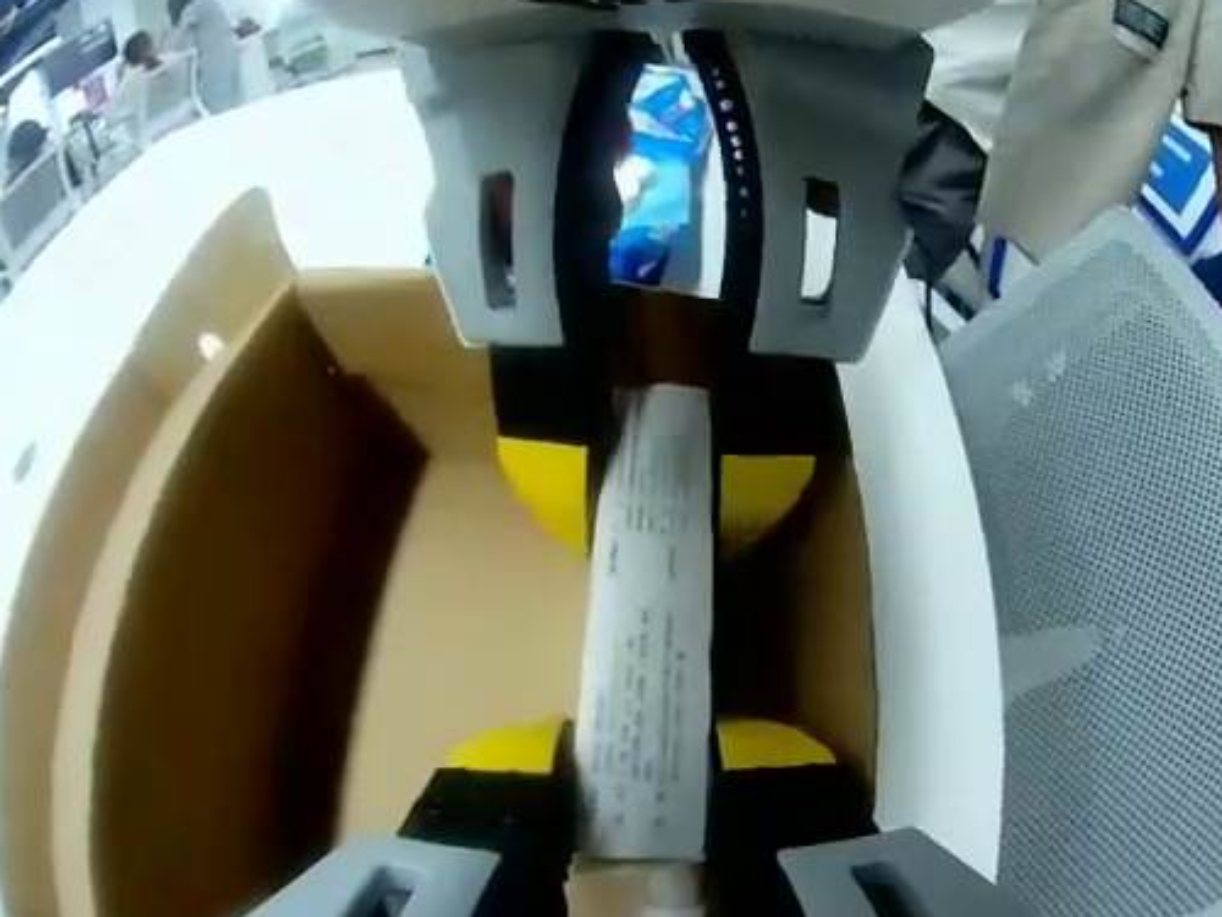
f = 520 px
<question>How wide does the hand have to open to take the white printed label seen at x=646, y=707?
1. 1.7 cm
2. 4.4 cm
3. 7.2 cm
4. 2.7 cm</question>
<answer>4</answer>
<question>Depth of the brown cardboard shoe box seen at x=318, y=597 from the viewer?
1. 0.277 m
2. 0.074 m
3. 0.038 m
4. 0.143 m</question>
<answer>4</answer>
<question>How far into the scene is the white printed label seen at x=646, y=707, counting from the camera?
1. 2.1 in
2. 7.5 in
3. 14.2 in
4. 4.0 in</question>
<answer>4</answer>
